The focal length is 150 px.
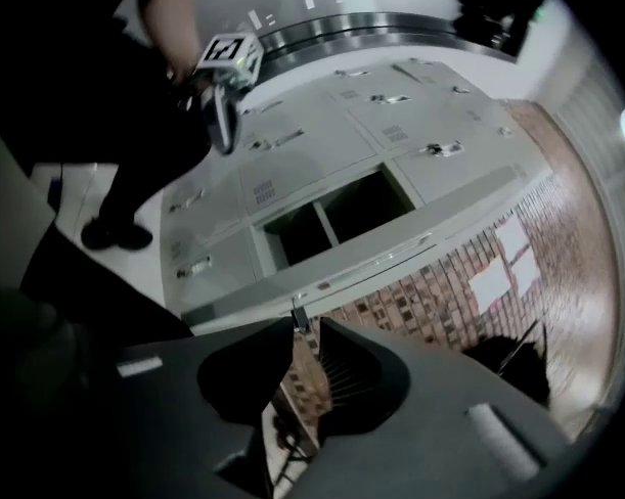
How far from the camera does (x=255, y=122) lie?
0.519m

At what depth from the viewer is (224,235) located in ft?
1.479

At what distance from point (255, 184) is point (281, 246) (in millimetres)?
235

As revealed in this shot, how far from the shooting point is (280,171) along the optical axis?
1.458 ft

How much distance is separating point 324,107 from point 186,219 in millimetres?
689

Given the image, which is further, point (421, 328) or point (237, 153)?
point (421, 328)

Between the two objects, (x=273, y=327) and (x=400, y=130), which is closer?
(x=273, y=327)

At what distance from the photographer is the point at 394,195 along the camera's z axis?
0.408 metres

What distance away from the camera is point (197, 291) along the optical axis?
17.50 inches

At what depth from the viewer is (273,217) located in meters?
0.433

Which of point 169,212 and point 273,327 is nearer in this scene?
point 273,327

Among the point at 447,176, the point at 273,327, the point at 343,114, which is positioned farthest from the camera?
the point at 343,114

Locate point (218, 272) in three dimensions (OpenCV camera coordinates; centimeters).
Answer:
(-29.4, 7.2, 43.6)

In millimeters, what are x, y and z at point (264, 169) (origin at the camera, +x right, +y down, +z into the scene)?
(-157, -263, 460)

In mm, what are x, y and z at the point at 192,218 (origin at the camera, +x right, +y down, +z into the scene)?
(-462, -121, 502)

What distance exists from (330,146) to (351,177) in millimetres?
130

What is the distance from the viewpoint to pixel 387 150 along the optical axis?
0.384 metres

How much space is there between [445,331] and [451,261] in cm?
37.7

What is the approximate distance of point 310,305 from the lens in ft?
1.206

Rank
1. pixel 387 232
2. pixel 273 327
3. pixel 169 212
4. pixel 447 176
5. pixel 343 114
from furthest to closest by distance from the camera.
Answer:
pixel 169 212 > pixel 343 114 > pixel 447 176 > pixel 387 232 > pixel 273 327

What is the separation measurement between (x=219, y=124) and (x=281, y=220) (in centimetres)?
30.8

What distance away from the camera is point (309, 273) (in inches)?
5.10

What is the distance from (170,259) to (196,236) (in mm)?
192
